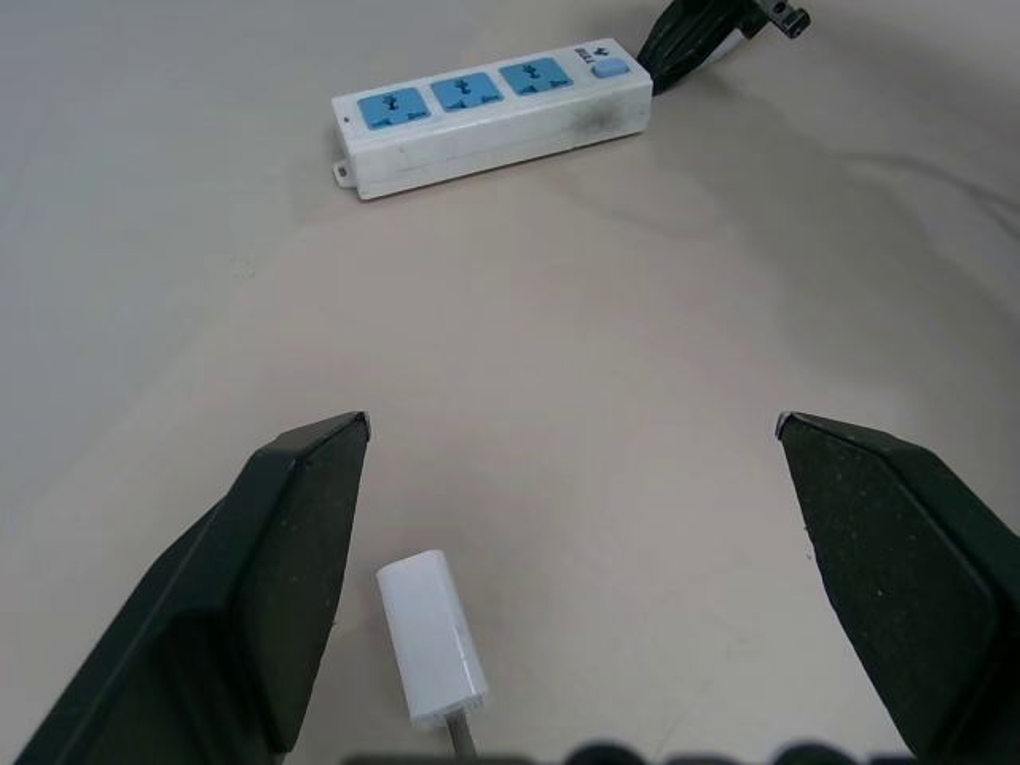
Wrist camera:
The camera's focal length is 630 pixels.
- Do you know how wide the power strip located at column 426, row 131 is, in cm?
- 5.7 cm
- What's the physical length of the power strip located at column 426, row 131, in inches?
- 6.8 in
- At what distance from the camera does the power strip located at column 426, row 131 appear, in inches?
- 12.8 in
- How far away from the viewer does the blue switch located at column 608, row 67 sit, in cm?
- 35.1 cm
